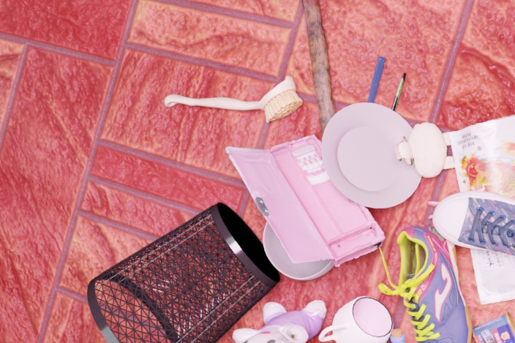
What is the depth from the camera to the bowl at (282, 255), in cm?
110.1
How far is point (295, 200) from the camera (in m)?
0.999
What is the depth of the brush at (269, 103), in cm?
117.4
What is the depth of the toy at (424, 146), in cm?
104.7
